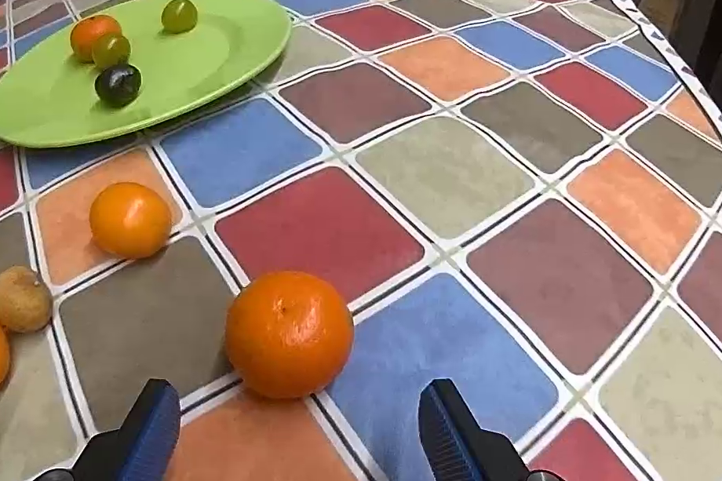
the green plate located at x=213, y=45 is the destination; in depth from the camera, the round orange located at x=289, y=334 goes farther
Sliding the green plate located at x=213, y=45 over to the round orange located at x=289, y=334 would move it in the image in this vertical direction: down.
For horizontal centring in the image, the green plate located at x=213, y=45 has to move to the right.
